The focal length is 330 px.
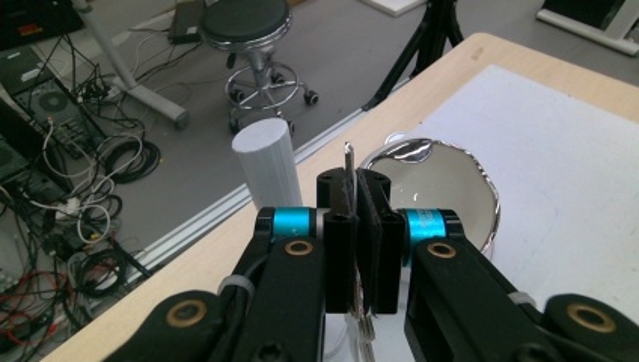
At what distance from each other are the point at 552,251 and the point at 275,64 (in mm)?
1343

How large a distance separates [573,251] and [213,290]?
38.8 cm

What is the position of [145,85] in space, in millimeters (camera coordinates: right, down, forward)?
(-896, -492, 1671)

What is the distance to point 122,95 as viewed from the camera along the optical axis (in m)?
1.61

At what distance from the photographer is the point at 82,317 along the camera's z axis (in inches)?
37.58

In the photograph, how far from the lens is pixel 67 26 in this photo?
2042 millimetres

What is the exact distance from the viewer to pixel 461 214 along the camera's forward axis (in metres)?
0.32

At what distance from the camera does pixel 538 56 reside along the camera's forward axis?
576mm

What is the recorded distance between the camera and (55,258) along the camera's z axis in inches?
42.38

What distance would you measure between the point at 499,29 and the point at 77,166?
215.0 cm

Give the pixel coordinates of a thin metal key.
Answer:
[347,160]

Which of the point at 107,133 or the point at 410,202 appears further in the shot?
the point at 107,133

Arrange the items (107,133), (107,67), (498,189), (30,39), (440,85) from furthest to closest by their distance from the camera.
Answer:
1. (30,39)
2. (107,67)
3. (107,133)
4. (440,85)
5. (498,189)

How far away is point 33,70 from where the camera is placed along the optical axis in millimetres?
1196

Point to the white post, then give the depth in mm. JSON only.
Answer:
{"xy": [269, 160], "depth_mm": 107}

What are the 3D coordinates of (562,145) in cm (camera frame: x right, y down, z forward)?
(32.2, -4.7, 43.0)

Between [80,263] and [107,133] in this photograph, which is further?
[107,133]

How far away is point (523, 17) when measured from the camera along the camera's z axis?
1.80 meters

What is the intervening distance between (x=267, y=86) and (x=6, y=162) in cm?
93.2
